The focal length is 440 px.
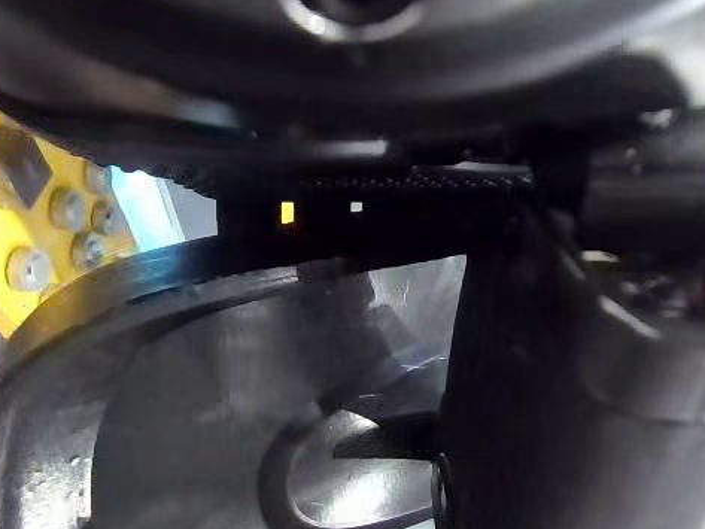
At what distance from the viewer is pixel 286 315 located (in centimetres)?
10.6

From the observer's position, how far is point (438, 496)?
0.093 m

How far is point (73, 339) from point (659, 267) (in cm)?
8.6

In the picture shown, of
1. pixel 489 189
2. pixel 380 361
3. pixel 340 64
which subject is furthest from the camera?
pixel 380 361

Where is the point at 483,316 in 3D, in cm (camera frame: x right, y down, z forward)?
(2.1, 0.9, 7.2)

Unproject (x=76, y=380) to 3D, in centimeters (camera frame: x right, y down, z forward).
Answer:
(-5.4, 2.3, 8.7)

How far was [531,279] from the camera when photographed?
2.36 inches

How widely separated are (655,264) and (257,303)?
0.076m

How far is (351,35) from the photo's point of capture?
4.5cm

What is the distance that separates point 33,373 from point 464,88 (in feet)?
0.264

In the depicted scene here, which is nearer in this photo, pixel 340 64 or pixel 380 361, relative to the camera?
pixel 340 64

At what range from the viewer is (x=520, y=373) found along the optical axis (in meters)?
0.064

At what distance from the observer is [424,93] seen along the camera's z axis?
4.8 cm

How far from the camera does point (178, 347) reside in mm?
100

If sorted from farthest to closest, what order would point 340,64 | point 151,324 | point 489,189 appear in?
point 151,324 → point 489,189 → point 340,64

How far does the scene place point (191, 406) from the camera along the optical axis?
10.6cm

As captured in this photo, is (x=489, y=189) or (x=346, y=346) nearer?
(x=489, y=189)

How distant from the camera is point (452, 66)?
0.045 meters

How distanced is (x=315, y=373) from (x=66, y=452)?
5.7cm

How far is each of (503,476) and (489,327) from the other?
0.025 meters

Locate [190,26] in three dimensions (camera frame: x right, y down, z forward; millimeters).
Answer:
(-16, -23, 44)

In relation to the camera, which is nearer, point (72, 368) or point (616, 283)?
point (616, 283)
